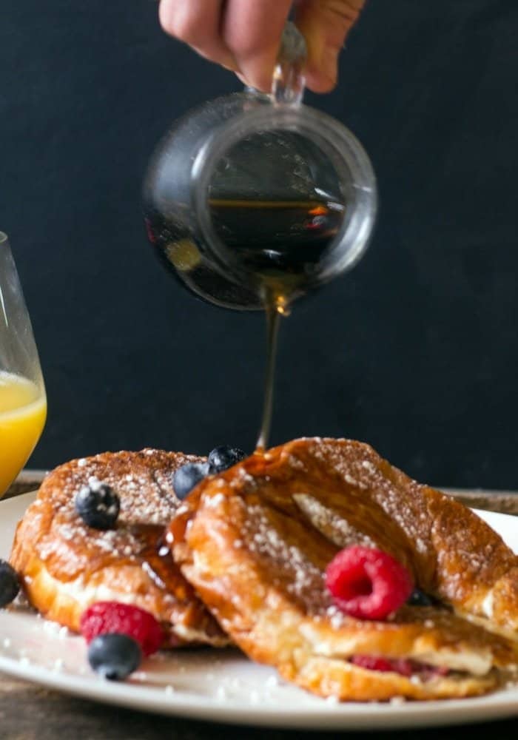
The depth of the french toast croissant seen at column 110, row 553 is 0.489 meters.
Between the glass pitcher seen at column 259, row 194 and the blueberry seen at column 114, row 656, the one closer to the camera is the blueberry.
The distance from the point at column 337, row 534 to the blueberry seen at column 114, row 656 is 0.082 meters.
